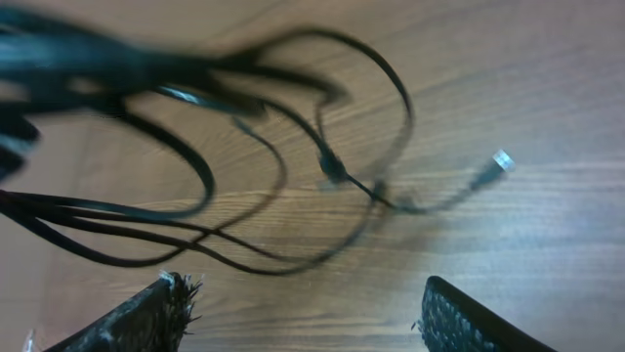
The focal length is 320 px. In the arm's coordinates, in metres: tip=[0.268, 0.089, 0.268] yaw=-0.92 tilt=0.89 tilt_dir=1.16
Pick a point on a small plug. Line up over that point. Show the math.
Small plug: pixel (500, 165)
Where the gripper would land: (452, 282)
Error right in the image ≈ 0.061 m
Error up in the image ≈ 0.115 m
Image right, in the arm's axes = (cos(yaw), sin(yaw)) = (cos(-0.92), sin(-0.92)) = (0.606, -0.796)
Image up, in the arm's axes = (-sin(yaw), cos(yaw)) = (0.796, 0.606)
Move = error right · image right + error up · image up = 0.061 · (0.606, -0.796) + 0.115 · (0.796, 0.606) = (0.129, 0.021) m
New position = tip + move = (0.268, 0.089) + (0.129, 0.021) = (0.397, 0.110) m
Length of the move = √(0.129² + 0.021²) = 0.131 m
Lined up already (within 0.02 m)? 0.131 ≥ 0.02, so no
